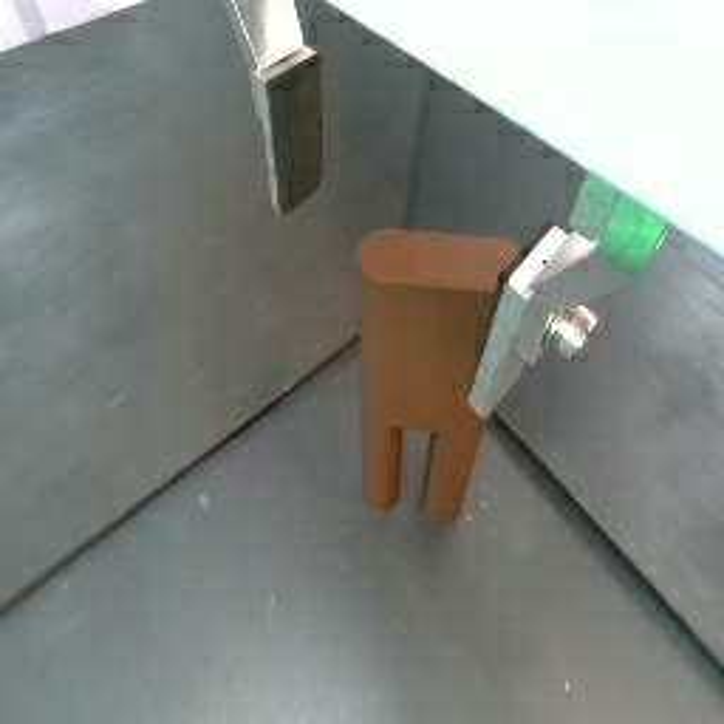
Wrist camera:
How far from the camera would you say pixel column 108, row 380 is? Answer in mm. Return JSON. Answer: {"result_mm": 272}
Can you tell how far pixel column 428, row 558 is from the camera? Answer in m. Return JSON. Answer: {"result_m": 0.270}
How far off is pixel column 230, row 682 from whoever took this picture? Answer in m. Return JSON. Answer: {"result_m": 0.240}
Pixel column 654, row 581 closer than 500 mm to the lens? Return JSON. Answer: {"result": true}
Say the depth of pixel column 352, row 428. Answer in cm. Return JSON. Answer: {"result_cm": 31.5}
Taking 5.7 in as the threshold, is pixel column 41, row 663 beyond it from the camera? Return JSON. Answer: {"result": true}
